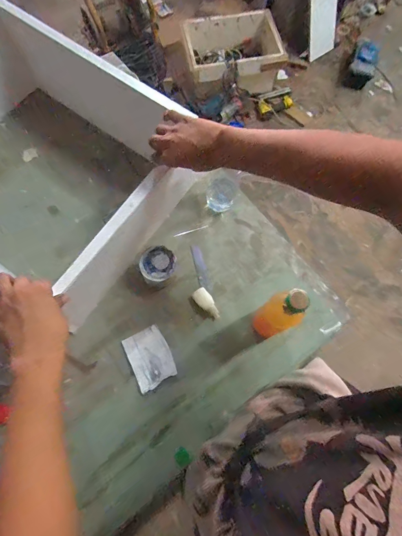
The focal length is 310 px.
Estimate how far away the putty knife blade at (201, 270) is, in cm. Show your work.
Endpoints: (195, 246), (206, 290)
Physical span ≈ 9.7 cm
Apparent span = √((206 − 195)² + (290 − 246)²) = 45 px
Distance from the camera = focal length × physical span ÷ apparent span = 310 × 9.7 ÷ 45 = 66.8 cm
